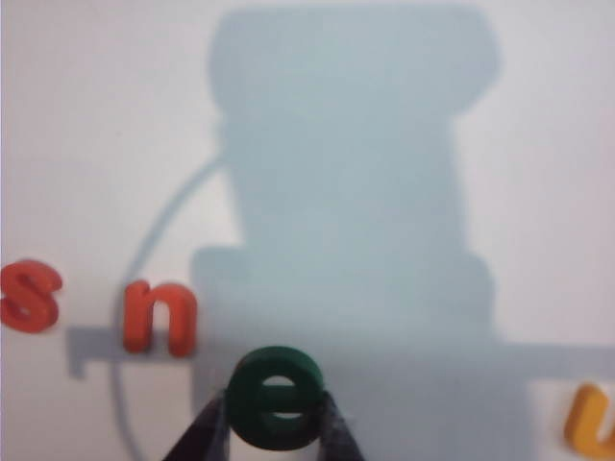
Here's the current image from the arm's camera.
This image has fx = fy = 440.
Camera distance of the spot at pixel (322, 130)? Its depth is about 0.133 meters.
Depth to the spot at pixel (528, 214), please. Maybe 0.133 meters.
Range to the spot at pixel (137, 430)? Its depth is about 0.153 meters.
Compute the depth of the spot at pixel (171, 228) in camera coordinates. It's roughly 0.141 meters from the lens.
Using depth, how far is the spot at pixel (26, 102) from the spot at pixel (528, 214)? They're about 0.159 meters apart.
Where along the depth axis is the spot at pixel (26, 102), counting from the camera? 0.137 meters or so.
